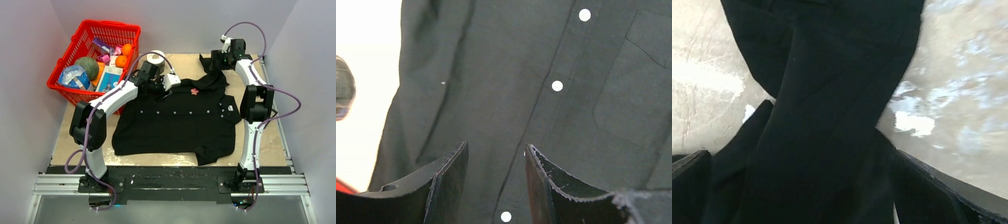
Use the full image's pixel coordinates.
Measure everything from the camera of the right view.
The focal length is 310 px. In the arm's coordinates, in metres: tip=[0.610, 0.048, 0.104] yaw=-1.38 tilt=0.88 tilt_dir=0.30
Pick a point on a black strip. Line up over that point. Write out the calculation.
Black strip: at (819, 107)
Spot straight below the gripper: (810, 147)
Offset right in the image: about 0.005 m
Offset up in the image: about 0.027 m
Image right, in the arm's axes = (cos(yaw), sin(yaw)) = (cos(-1.38), sin(-1.38)) = (0.190, -0.982)
Image up, in the arm's axes = (-sin(yaw), cos(yaw)) = (0.982, 0.190)
Move = offset right * image right + offset up * image up = 0.005 * (0.190, -0.982) + 0.027 * (0.982, 0.190) = (0.027, 0.000) m
Target = tip + move = (0.610, 0.048) + (0.027, 0.000) = (0.637, 0.048) m
Distance to move = sqrt(0.027^2 + 0.000^2) = 0.027 m
Already lined up (within 0.02 m)? 0.027 >= 0.02, so no
